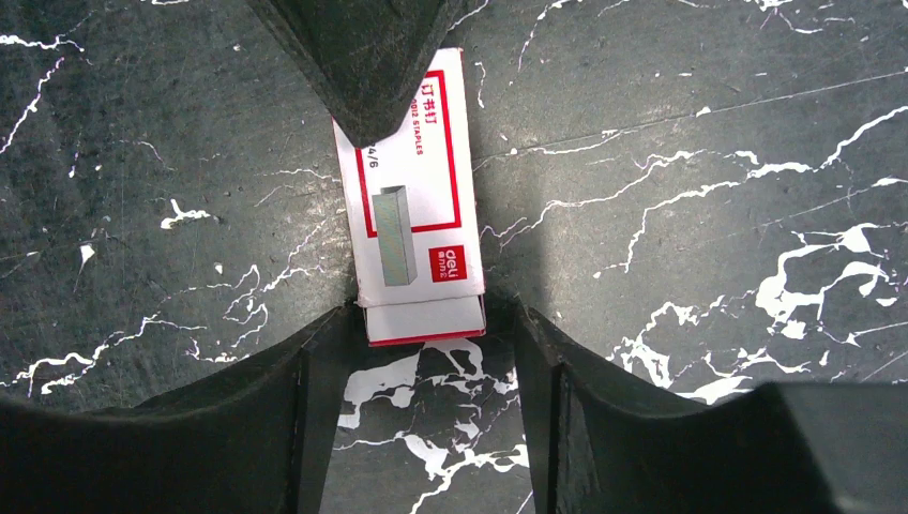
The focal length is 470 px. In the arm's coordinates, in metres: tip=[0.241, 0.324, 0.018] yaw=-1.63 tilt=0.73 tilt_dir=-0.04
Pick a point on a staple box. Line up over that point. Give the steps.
Staple box: pixel (412, 203)
Going straight down, the gripper lands at: (430, 316)
Error right in the picture ≈ -0.004 m
Error up in the picture ≈ 0.036 m
Picture right, in the arm's axes = (cos(yaw), sin(yaw)) = (cos(-1.63), sin(-1.63)) = (-0.059, -0.998)
Picture up, in the arm's axes = (-sin(yaw), cos(yaw)) = (0.998, -0.059)
Move = error right × picture right + error up × picture up = -0.004 × (-0.059, -0.998) + 0.036 × (0.998, -0.059) = (0.036, 0.002) m
New position = tip + move = (0.241, 0.324) + (0.036, 0.002) = (0.277, 0.326) m
Distance to move = √(0.036² + 0.002²) = 0.036 m
Lined up before moving (within 0.02 m)? 0.036 ≥ 0.02, so no
